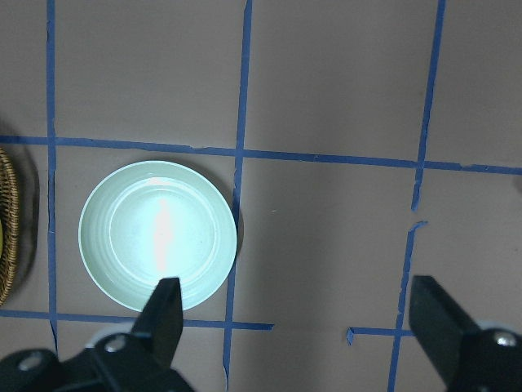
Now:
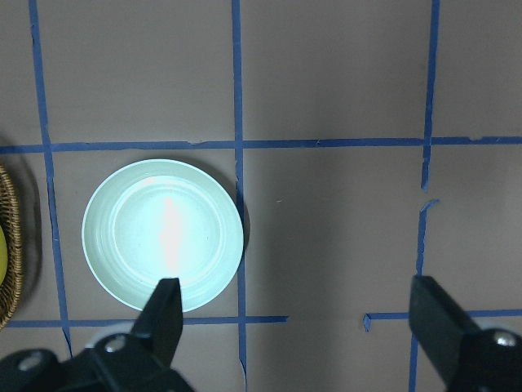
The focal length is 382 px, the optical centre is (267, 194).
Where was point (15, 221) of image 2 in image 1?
[13, 211]
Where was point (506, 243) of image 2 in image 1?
[488, 268]
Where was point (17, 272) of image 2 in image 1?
[11, 261]
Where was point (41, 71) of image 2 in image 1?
[53, 66]
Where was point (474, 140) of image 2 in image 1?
[464, 167]
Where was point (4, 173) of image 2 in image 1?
[7, 162]
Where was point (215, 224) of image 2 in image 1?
[210, 228]
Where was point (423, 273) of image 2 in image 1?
[408, 291]
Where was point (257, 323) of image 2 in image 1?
[243, 329]
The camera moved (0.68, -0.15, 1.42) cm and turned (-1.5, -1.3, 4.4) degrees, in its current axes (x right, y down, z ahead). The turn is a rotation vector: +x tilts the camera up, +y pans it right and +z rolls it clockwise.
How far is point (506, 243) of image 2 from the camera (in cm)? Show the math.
Same point in image 1: (488, 268)
Lens distortion: small
Without the rotation = (488, 268) rotated by (1.5, 1.3, -4.4) degrees = (503, 241)
Shift in x = 503 − 506 = -3 px, too small to triangulate
Depth ≈ 50.9 cm
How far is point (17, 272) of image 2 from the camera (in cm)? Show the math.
Same point in image 1: (11, 261)
Lens distortion: small
Without the rotation = (11, 261) rotated by (1.5, 1.3, -4.4) degrees = (30, 269)
Shift in x = 30 − 17 = 13 px
Pixels from centre = 30 − 267 = -237 px
Depth = (focal length × move right − pixels from centre × move ahead) / shift = (382 × 0.68 − (-237) × 1.42) / 13 = (259.76 − (-336.54)) / 13 = 596.3 / 13 = 45.9 cm
